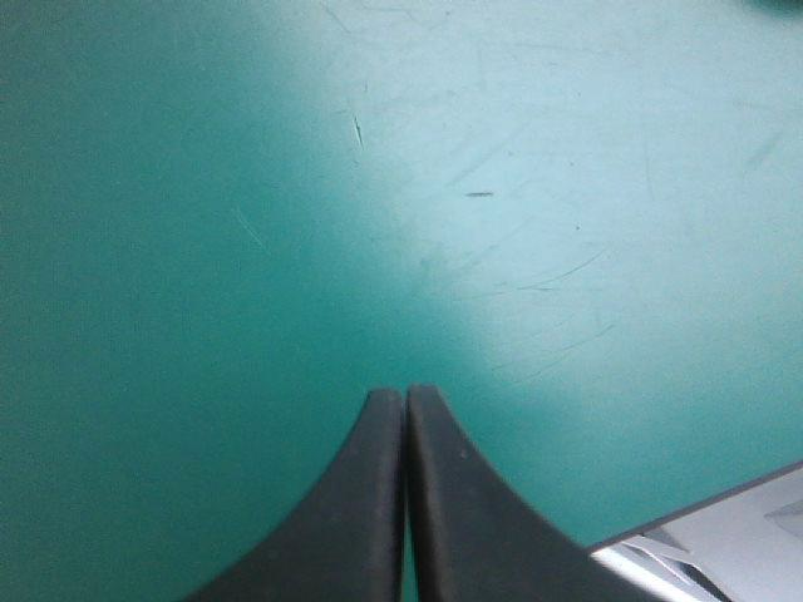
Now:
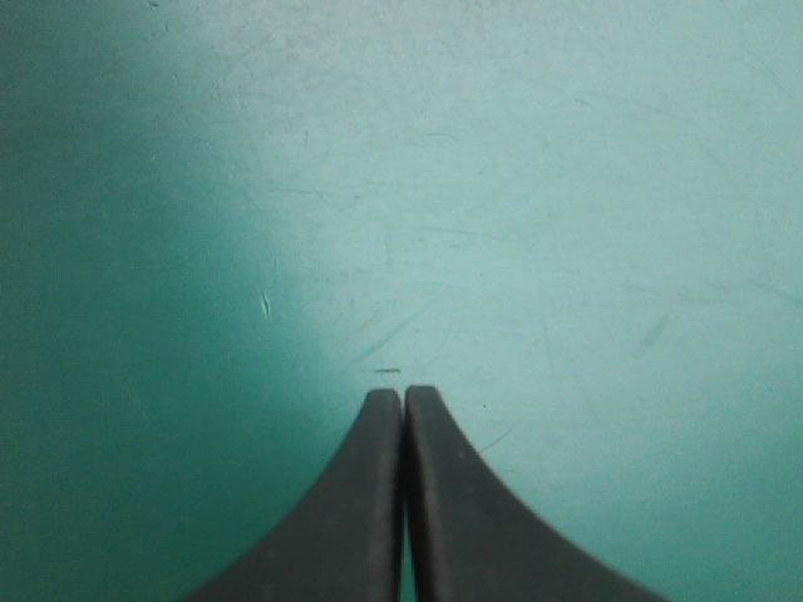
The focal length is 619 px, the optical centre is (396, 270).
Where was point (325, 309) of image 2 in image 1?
[417, 133]
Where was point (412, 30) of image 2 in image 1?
out of view
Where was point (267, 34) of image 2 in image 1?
out of view
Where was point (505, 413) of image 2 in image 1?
[599, 234]
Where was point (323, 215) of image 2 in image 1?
[413, 34]
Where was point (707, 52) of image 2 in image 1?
out of view
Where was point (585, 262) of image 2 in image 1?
[694, 78]
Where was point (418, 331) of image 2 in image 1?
[512, 154]
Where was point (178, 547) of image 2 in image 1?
[291, 349]
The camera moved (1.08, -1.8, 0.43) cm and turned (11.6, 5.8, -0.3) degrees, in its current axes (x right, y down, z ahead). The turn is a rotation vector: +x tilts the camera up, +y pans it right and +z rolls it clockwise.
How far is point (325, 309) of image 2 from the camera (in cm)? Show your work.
In image 1: (417, 133)
Lens distortion: small
With the camera's turn undone = (417, 133) rotated by (-11.6, -5.8, 0.3) degrees = (355, 260)
Parallax in y = 260 − 309 = -49 px
Pixels from centre = 260 − 270 = -10 px
Depth = (focal length × move down − pixels from centre × move ahead) / parallax = (619 × (-1.8) − (-10) × 0.43) / (-49) = (-1114.2 − (-4.3)) / (-49) = -1109.9 / (-49) = 22.7 cm
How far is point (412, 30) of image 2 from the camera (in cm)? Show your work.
In image 1: out of view, so can't triangulate
Depth ≈ 26.5 cm
